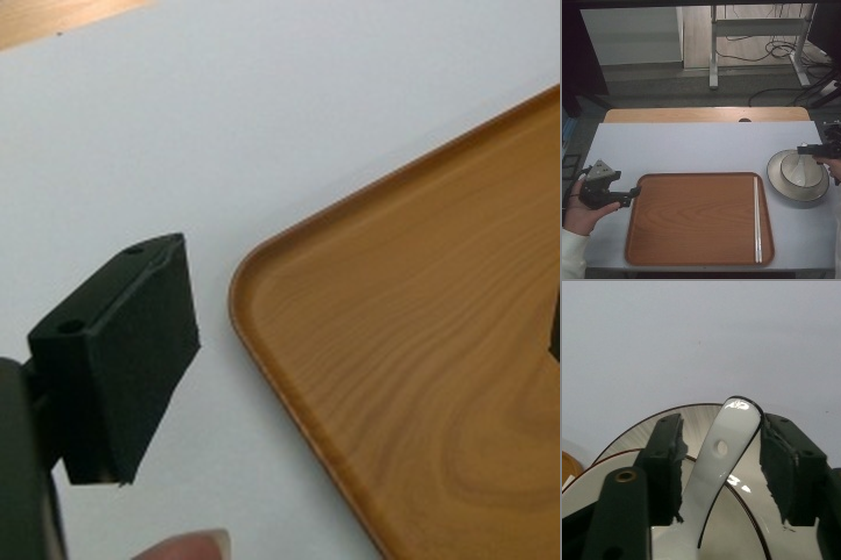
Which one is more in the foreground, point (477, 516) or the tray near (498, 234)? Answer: point (477, 516)
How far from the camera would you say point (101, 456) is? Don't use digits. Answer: eighty-three millimetres
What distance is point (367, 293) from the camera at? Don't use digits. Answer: two hundred twenty-nine millimetres
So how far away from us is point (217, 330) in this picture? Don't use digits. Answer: two hundred twenty-eight millimetres
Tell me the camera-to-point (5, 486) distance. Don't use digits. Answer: fifty-nine millimetres
